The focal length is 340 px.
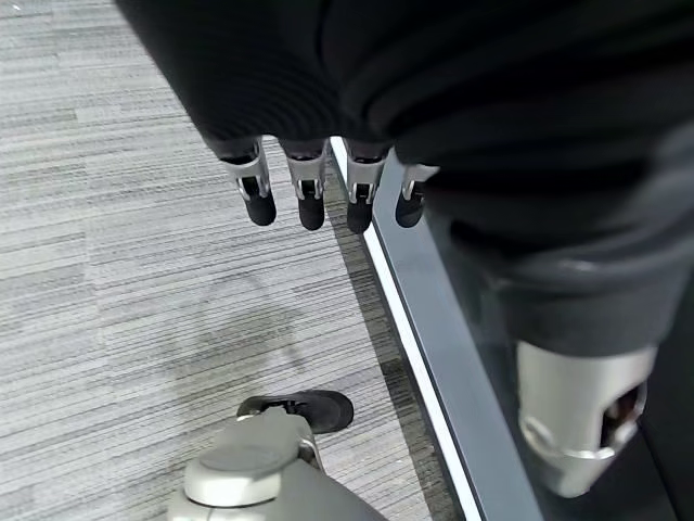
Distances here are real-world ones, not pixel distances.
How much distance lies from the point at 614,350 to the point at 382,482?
62.4 centimetres

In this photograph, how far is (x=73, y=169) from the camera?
0.621m

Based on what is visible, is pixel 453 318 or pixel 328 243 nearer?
pixel 453 318

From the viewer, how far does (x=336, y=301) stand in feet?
2.160

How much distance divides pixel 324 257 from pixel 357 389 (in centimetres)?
26.0

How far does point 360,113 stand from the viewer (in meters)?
0.072

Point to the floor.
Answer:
(131,270)

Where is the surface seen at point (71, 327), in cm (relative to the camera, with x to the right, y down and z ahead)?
(-46.4, 7.7, 55.4)

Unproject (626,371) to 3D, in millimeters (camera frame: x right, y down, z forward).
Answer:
(60, 20, 74)

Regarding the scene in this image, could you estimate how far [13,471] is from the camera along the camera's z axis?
490 mm

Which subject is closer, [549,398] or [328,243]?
[549,398]

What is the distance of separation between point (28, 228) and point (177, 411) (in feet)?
1.338

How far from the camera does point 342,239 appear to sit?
2.282 ft

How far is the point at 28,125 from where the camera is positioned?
62.5 cm

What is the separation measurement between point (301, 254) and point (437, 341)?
1.029 feet

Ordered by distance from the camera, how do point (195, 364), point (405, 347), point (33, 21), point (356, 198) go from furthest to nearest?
point (33, 21) → point (195, 364) → point (405, 347) → point (356, 198)

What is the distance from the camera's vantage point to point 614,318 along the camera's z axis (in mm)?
62

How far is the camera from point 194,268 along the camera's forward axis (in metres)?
0.619
